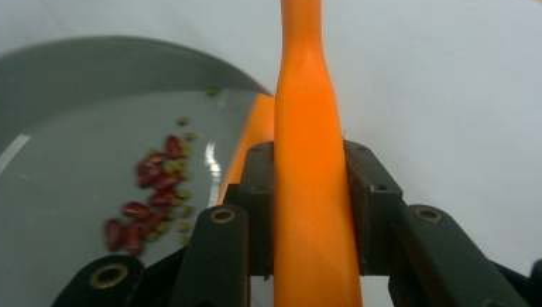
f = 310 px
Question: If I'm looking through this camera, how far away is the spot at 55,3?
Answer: about 243mm

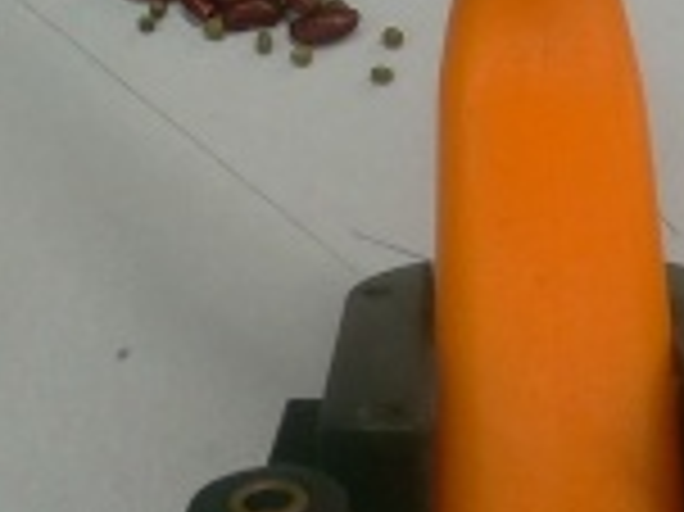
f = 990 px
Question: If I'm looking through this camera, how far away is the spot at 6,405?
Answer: about 208mm

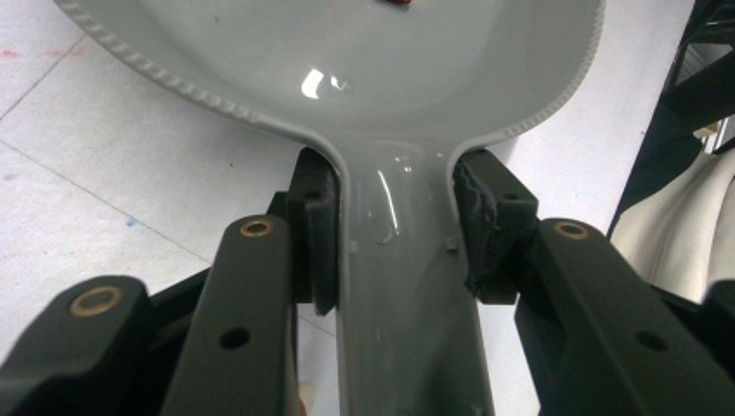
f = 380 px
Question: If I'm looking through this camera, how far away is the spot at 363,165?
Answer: about 97mm

